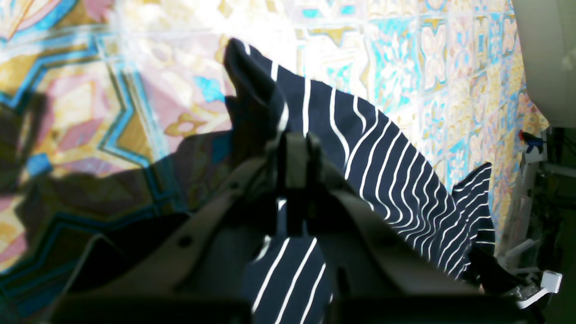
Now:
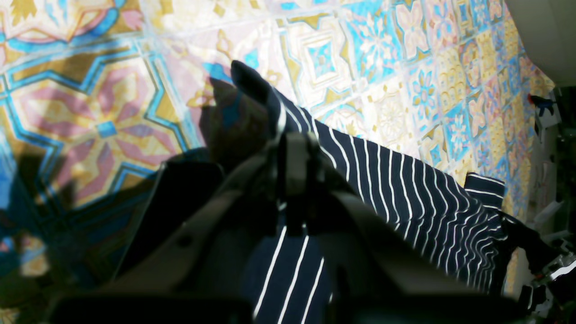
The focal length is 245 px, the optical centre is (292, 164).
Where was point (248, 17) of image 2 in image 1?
[262, 23]
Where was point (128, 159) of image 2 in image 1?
[67, 208]
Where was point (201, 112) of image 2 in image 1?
[183, 142]
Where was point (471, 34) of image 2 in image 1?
[484, 66]
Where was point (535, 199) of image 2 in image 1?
[508, 232]
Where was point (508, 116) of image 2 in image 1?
[500, 152]
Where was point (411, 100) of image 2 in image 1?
[421, 133]
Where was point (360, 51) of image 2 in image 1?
[381, 77]
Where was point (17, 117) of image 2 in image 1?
out of view
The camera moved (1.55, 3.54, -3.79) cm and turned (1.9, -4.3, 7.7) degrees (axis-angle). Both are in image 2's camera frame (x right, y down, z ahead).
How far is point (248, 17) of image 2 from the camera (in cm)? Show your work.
Same point in image 1: (262, 23)
Lens distortion: small
Corrected for the turn = (262, 23) rotated by (-1.9, 4.3, -7.7) degrees = (263, 39)
Parallax in y = 39 - 17 = 22 px
Pixels from centre = 39 - 164 = -125 px
Depth = (focal length × move down - pixels from centre × move ahead) / parallax = (245 × 3.54 - (-125) × (-3.79)) / 22 = (867.3 - 473.75) / 22 = 393.55 / 22 = 17.9 cm
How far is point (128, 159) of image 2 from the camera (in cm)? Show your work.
Same point in image 1: (67, 208)
Lens distortion: small
Corrected for the turn = (67, 208) rotated by (-1.9, 4.3, -7.7) degrees = (105, 241)
Parallax in y = 241 - 159 = 82 px
Pixels from centre = 241 - 164 = 77 px
Depth = (focal length × move down - pixels from centre × move ahead) / parallax = (245 × 3.54 - 77 × (-3.79)) / 82 = (867.3 - (-291.83)) / 82 = 1159.13 / 82 = 14.1 cm
